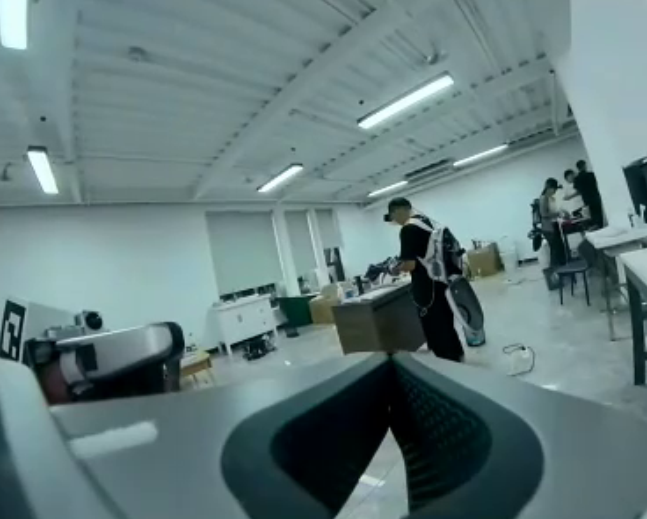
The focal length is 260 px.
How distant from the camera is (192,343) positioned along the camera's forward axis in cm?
295.9

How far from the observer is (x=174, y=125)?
2.735 meters

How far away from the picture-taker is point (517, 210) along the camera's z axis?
4087 millimetres

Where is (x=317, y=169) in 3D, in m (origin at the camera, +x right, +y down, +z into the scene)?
(-0.150, -1.626, 4.742)

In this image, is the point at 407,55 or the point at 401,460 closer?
the point at 401,460

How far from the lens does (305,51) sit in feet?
6.450

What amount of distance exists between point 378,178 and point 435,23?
3.296 m

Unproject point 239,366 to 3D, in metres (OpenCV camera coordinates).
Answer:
(-1.199, 1.500, 3.757)

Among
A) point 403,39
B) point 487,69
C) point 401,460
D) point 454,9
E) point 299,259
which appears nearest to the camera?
point 401,460

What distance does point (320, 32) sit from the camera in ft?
5.746

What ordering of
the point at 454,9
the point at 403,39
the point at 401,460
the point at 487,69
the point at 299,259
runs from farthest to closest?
the point at 299,259 → the point at 487,69 → the point at 403,39 → the point at 454,9 → the point at 401,460

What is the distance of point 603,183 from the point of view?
157.9 centimetres

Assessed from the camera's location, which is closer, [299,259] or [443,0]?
[443,0]

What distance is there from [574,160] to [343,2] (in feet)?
15.616

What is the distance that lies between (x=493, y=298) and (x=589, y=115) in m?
2.868

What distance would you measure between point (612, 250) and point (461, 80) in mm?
2593

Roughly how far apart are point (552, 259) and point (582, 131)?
196.6cm

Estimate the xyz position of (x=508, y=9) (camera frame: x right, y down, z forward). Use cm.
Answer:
(151.3, -221.6, 133.9)

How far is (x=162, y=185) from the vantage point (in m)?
4.305

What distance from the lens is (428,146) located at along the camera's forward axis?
4250 mm

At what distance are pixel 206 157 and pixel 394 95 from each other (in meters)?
2.751

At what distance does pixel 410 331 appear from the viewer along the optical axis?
2347 mm
